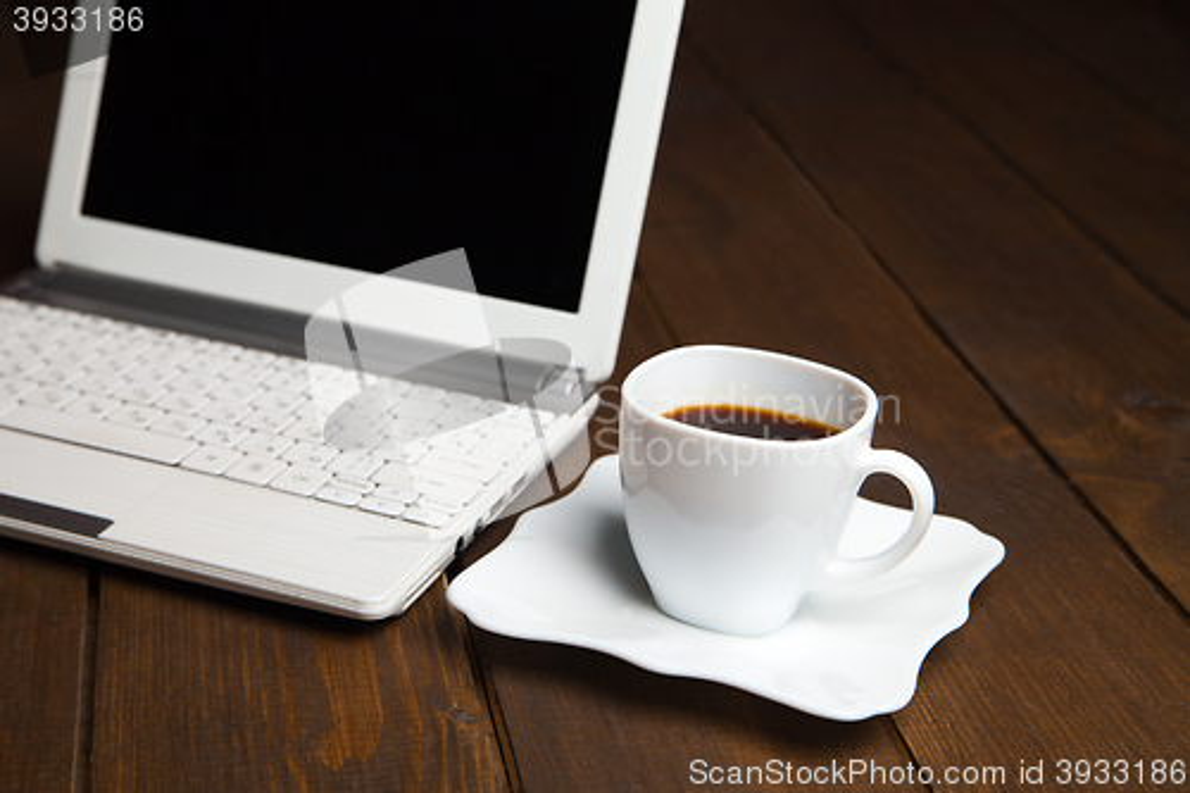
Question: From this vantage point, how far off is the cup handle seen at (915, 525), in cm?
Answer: around 49.2 cm

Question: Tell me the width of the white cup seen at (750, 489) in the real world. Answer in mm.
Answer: around 84 mm

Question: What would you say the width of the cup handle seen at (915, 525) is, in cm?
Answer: around 2.4 cm

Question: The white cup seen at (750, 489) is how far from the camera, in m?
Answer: around 0.469 m

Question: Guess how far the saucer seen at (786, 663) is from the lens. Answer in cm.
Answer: around 47.8 cm

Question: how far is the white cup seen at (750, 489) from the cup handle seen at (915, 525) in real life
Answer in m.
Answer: around 0.056 m

